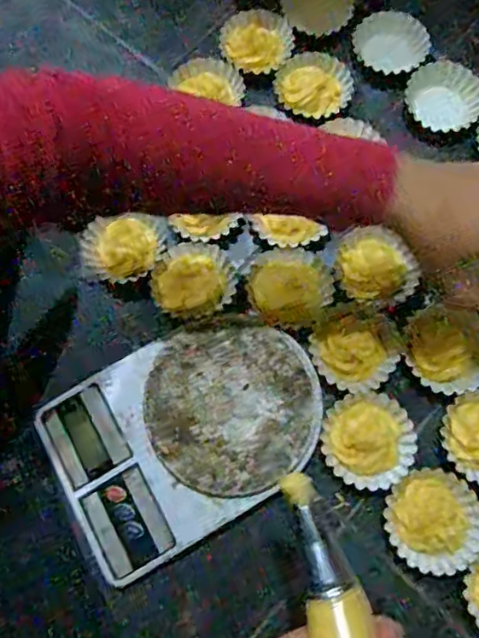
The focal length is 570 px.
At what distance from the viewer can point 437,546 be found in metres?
0.46

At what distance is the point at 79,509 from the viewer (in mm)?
464

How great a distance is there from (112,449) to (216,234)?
20.2 centimetres

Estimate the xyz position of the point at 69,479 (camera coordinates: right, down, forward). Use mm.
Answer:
(-137, 128, 469)

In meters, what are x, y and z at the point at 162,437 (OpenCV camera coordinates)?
(-0.061, 0.093, 0.459)

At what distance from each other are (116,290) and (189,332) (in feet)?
0.27

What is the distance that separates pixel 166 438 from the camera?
1.505ft

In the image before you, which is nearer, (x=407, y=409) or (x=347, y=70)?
(x=407, y=409)

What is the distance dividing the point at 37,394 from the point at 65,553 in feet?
0.41

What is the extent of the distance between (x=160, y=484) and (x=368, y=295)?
9.06 inches

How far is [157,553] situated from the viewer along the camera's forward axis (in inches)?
17.80

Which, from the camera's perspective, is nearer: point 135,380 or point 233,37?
point 135,380

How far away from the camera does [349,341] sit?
0.49 meters

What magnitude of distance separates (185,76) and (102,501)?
0.40 metres

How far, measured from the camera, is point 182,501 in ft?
1.49

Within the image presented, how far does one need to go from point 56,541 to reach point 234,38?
0.47m

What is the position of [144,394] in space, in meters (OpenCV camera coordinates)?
(-0.077, 0.060, 0.468)

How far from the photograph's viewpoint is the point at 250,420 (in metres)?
0.46

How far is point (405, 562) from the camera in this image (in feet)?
1.49

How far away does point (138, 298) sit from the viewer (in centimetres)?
49.9
